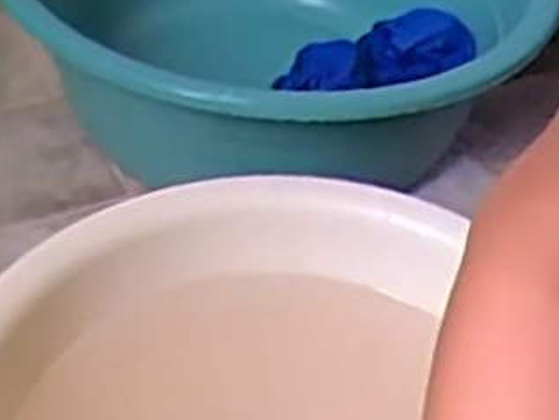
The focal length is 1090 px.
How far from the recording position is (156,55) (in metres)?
1.07

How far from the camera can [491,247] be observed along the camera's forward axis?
39.4 cm

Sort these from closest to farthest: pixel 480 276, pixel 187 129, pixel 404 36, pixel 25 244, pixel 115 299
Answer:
pixel 480 276
pixel 115 299
pixel 187 129
pixel 25 244
pixel 404 36

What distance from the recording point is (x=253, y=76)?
1090 millimetres

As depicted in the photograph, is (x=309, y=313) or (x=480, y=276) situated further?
(x=309, y=313)

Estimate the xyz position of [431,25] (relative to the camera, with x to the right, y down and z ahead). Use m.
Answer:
(0.138, -0.168, 0.984)

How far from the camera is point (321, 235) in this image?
72.2cm

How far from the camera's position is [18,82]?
1.03 metres

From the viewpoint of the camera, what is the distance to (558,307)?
14.89 inches

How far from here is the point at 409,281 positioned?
730mm

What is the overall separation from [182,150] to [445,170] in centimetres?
24.6

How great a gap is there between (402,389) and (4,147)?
1.454ft

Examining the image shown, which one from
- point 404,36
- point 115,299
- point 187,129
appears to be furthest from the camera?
point 404,36

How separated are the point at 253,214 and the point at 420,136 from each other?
0.24 m

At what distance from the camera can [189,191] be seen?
71.2 centimetres

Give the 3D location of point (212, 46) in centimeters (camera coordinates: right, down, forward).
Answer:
(-6.8, -16.4, 109.4)

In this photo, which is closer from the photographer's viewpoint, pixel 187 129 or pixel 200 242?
pixel 200 242

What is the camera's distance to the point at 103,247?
0.68m

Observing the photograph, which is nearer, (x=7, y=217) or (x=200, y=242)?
(x=200, y=242)

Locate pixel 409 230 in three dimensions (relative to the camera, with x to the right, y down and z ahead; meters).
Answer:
(0.087, 0.013, 0.729)

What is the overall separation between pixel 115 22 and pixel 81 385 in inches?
18.64

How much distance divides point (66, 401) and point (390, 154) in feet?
1.21

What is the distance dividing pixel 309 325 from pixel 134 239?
0.13 m
